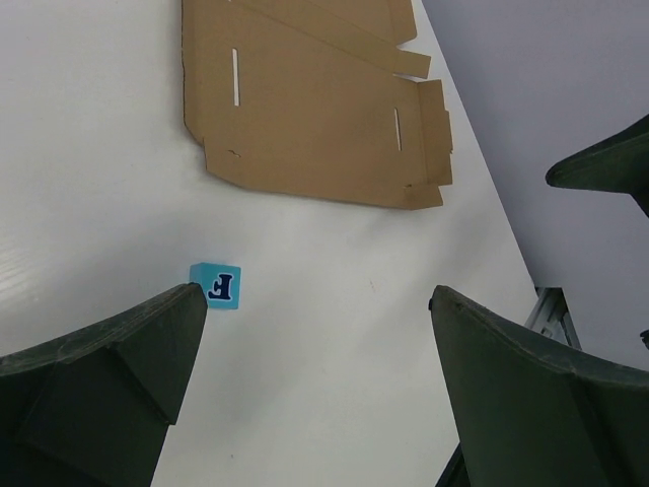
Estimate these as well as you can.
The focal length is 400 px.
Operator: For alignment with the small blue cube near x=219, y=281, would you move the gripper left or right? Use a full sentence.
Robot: Compared with the jaws, the small blue cube near x=219, y=281 is off to the left.
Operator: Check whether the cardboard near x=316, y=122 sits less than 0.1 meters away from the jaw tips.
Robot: Nope
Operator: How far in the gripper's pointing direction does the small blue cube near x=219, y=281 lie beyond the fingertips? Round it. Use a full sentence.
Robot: Projected onto the approach axis, the distance from the fingertips to the small blue cube near x=219, y=281 comes to 6 centimeters.
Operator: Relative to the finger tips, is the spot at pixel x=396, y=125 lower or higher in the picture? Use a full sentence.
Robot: The spot at pixel x=396, y=125 is higher in the picture.
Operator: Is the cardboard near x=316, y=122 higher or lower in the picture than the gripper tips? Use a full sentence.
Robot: The cardboard near x=316, y=122 is higher in the picture.
